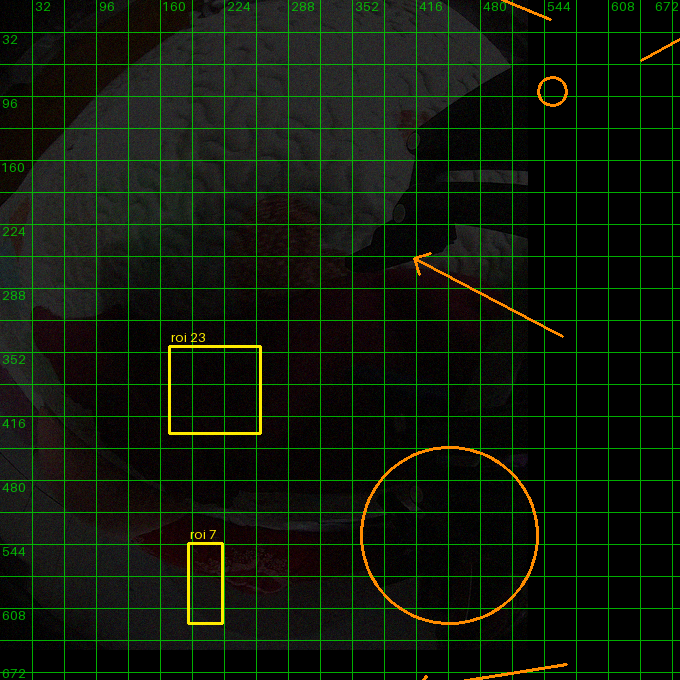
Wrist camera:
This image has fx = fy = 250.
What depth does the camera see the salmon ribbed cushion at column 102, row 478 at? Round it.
Estimated at 0.34 m.
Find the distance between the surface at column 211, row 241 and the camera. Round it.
Depth: 0.16 m.
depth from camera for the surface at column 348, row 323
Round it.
The camera is 0.16 m from the surface at column 348, row 323.
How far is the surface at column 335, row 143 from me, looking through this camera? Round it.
0.12 m or so.
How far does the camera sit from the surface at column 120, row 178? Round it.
Roughly 0.13 m from the viewpoint.
